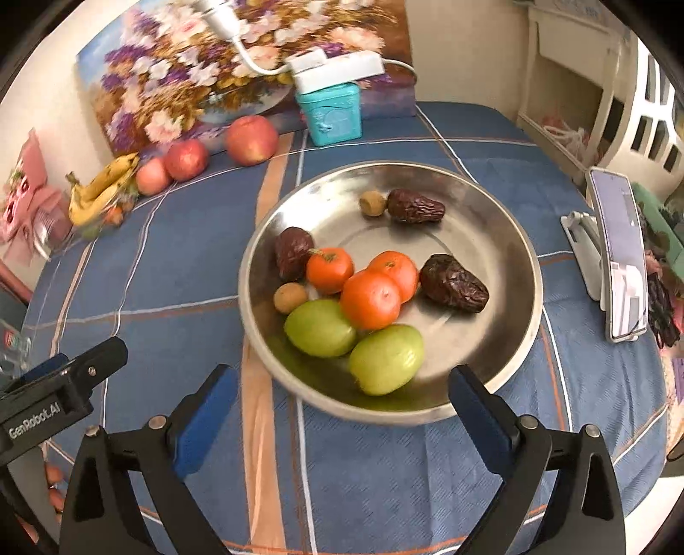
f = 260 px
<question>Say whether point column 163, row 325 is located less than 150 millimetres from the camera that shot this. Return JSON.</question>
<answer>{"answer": false}</answer>
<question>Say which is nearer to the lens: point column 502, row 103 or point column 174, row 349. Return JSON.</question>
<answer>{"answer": "point column 174, row 349"}</answer>
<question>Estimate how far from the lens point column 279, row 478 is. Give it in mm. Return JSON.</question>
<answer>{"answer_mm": 142}</answer>
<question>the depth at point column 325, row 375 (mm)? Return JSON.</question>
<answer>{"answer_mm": 167}</answer>
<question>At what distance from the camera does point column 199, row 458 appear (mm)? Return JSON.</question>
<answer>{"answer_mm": 64}</answer>
